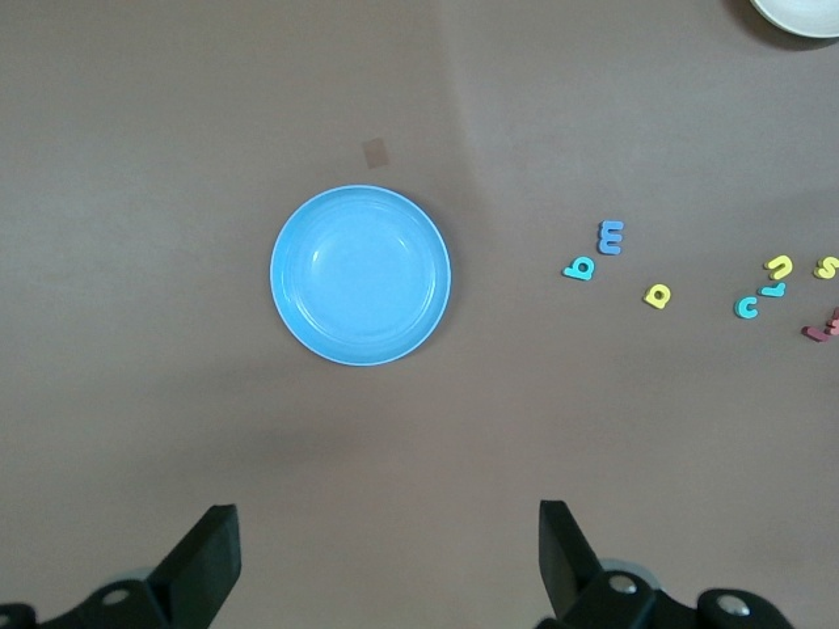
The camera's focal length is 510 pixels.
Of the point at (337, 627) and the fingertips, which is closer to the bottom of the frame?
the point at (337, 627)

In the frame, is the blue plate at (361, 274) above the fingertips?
yes

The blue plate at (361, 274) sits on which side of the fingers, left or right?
left

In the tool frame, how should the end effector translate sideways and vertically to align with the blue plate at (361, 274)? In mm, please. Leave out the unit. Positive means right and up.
(-61, 77)

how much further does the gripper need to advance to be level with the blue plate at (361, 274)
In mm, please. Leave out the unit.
418

